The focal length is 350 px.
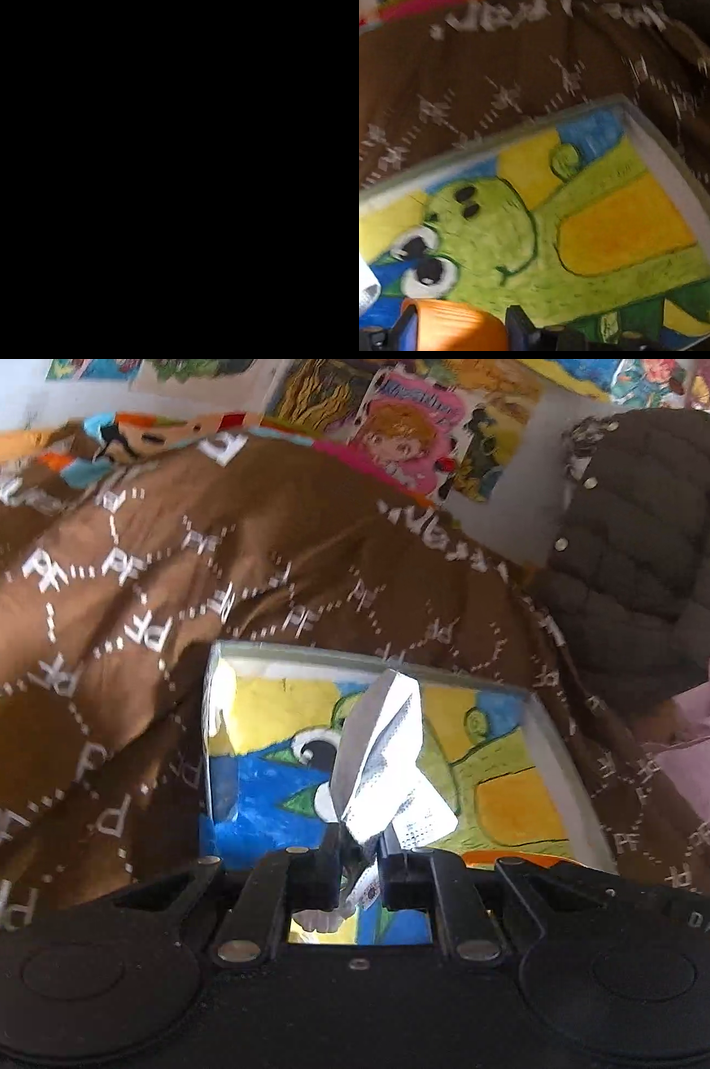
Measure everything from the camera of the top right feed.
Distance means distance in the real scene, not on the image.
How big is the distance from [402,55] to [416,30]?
0.159 ft

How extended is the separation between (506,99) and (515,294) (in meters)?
0.221

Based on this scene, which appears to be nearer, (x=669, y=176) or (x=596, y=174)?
(x=669, y=176)

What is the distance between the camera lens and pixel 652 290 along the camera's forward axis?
25.7 centimetres

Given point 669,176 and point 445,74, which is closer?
point 669,176

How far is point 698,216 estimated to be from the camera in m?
0.275

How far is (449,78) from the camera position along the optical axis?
0.430 meters

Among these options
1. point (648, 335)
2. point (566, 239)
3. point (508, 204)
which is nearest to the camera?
point (648, 335)

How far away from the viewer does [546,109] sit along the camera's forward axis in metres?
0.386

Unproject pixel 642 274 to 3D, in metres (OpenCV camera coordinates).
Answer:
(0.088, 0.075, 0.268)

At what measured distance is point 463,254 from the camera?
317mm

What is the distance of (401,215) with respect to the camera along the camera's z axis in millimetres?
361

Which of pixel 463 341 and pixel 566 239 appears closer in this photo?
pixel 463 341

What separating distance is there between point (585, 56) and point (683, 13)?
0.697ft

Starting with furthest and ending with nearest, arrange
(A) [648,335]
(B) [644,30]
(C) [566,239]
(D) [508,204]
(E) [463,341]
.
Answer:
(B) [644,30]
(D) [508,204]
(C) [566,239]
(A) [648,335]
(E) [463,341]

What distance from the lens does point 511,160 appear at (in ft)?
1.220

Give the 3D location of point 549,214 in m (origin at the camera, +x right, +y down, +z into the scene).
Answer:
(0.014, 0.036, 0.328)

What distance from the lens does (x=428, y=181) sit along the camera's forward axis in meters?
0.375

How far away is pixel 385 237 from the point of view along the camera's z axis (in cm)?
34.6

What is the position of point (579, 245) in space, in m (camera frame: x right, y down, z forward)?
(0.039, 0.059, 0.299)

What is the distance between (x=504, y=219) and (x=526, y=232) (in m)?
0.029

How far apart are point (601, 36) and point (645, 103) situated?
115 millimetres

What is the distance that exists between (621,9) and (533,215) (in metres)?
0.336
